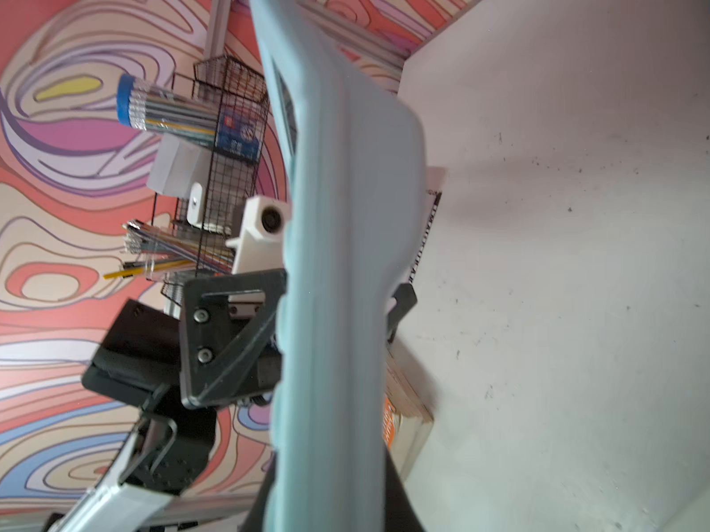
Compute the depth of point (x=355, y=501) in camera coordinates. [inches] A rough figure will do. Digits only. 2
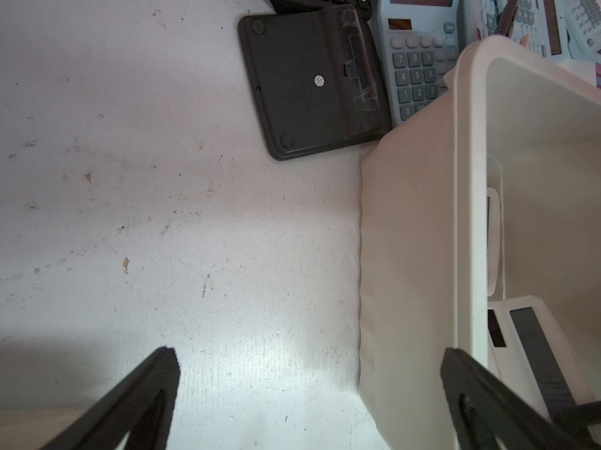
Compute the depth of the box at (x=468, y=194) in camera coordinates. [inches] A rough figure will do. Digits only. 5
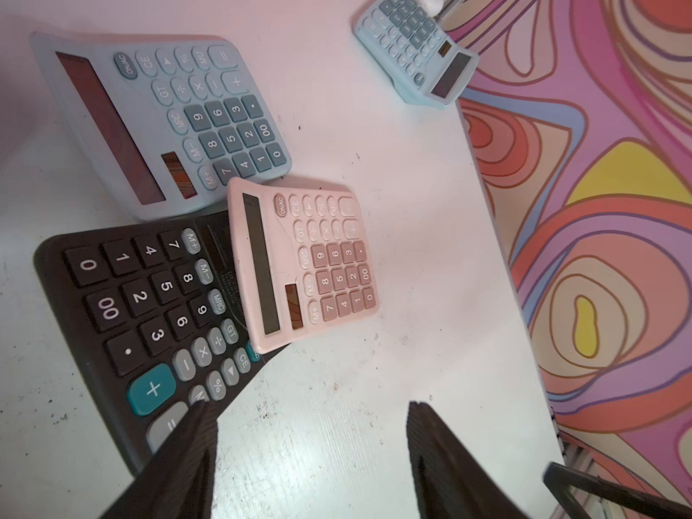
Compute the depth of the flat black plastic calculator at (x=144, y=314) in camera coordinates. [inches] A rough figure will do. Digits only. 6
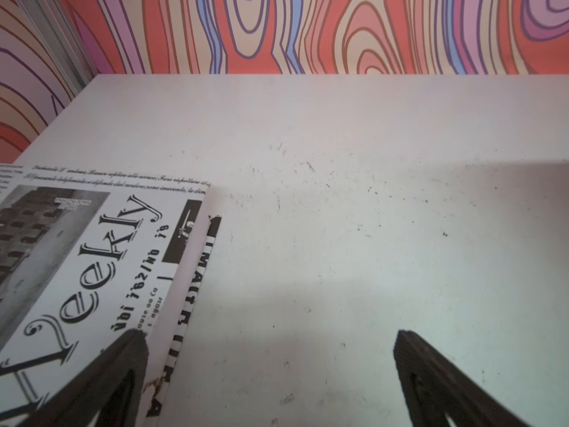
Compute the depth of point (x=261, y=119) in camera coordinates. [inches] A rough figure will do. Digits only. 12
